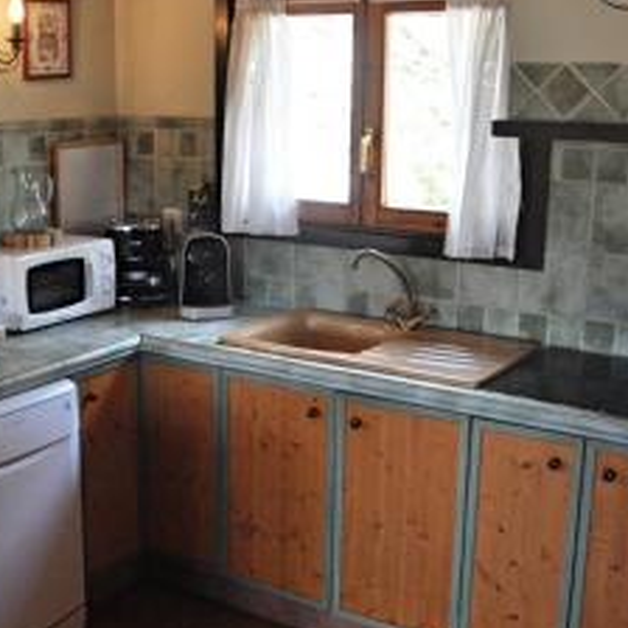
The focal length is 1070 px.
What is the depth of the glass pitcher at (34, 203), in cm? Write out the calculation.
Endpoints: (32, 169), (30, 229)
Actual size ≈ 21.2 cm
Size in pixels = √((32 − 30)² + (229 − 169)²) = 60 px
Distance from the camera = focal length × actual size ÷ size in pixels = 1070 × 21.2 ÷ 60 = 378.1 cm
